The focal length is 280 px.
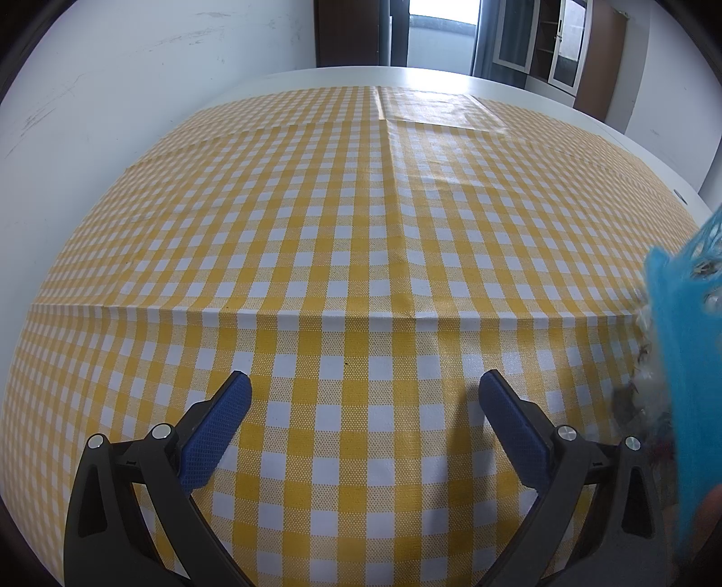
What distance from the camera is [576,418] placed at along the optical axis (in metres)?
0.101

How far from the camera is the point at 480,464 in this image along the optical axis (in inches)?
3.71

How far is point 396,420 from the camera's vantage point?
10.8cm

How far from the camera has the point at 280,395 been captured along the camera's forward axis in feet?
0.374

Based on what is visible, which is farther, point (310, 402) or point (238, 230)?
point (238, 230)

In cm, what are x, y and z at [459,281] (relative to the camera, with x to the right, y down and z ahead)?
(5.2, -1.0, 14.9)

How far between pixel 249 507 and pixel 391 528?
0.185 feet

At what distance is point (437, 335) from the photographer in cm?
13.1

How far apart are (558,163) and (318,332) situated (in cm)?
37.0

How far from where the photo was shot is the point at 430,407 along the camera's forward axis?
11.1 cm

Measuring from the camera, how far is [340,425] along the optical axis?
107mm

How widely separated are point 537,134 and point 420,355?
1.474 ft

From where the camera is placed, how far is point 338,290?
147 mm

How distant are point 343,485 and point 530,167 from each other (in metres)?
0.338

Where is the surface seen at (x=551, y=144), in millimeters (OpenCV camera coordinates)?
(292, -245, 316)

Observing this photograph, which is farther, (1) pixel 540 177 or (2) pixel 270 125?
(2) pixel 270 125

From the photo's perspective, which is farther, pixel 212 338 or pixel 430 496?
pixel 212 338
